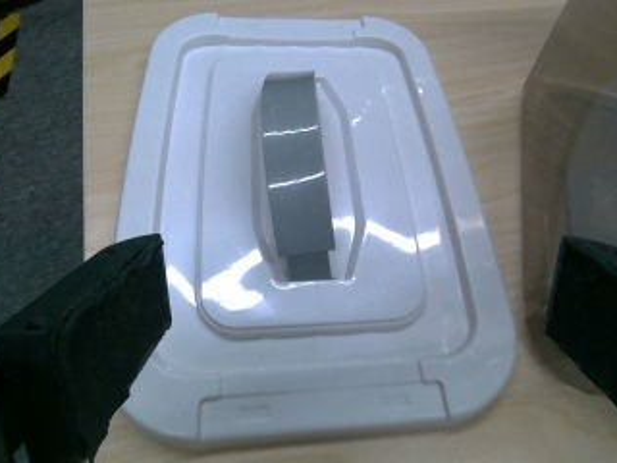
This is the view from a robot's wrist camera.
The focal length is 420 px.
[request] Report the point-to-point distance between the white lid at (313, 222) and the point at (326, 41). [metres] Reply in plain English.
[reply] It's about 0.146 meters.
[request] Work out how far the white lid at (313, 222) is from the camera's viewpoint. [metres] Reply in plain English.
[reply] The depth is 0.169 meters.
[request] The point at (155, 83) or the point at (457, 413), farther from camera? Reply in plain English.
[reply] The more distant is the point at (155, 83).
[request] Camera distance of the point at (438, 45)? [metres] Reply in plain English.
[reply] Somewhere near 0.278 meters.
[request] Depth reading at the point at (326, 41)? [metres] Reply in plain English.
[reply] About 0.259 meters from the camera.
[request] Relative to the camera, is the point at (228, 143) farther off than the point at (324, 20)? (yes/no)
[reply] no
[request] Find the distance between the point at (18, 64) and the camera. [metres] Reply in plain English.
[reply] Its depth is about 1.101 meters.
